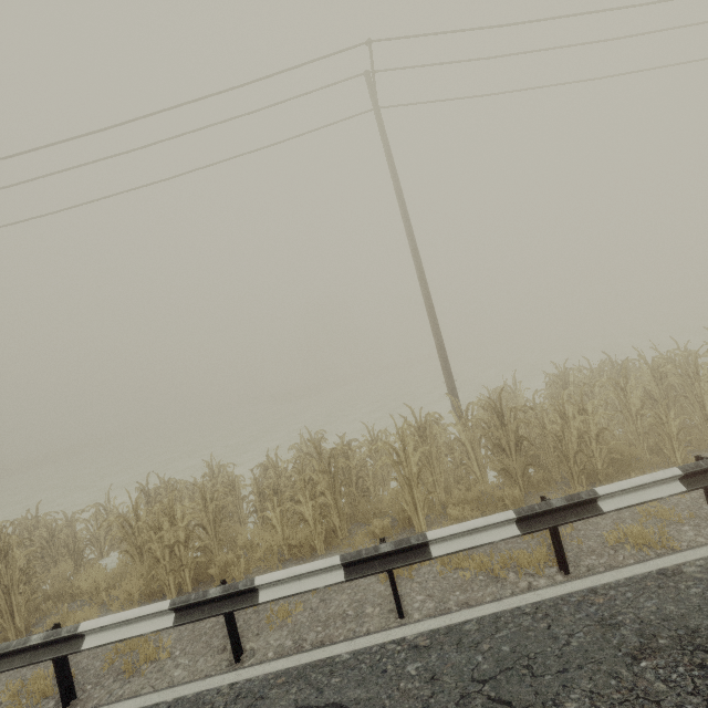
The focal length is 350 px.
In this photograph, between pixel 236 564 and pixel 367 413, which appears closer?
pixel 236 564

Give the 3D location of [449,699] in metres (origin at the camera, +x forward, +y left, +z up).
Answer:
(2.92, -0.79, -2.85)

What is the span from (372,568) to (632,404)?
590 cm

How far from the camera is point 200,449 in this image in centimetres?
2969

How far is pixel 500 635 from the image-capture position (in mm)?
3441

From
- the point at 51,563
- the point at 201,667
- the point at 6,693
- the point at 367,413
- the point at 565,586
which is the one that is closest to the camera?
the point at 565,586

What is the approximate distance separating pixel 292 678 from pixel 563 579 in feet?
10.5

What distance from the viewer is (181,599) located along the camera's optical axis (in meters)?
4.00

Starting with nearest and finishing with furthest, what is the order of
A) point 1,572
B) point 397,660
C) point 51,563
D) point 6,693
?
point 397,660, point 6,693, point 1,572, point 51,563

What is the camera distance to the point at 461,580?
15.2 feet

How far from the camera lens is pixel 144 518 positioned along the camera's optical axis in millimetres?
6465

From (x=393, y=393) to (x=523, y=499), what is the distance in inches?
1140

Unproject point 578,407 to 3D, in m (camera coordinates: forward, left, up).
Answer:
(6.39, -4.05, -0.97)

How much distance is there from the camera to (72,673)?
462 centimetres

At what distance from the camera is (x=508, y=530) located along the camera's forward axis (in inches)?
160

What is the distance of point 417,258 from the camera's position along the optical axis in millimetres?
10891

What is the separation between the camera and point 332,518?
6574mm

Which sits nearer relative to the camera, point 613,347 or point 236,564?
point 236,564

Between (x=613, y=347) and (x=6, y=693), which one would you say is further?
(x=613, y=347)
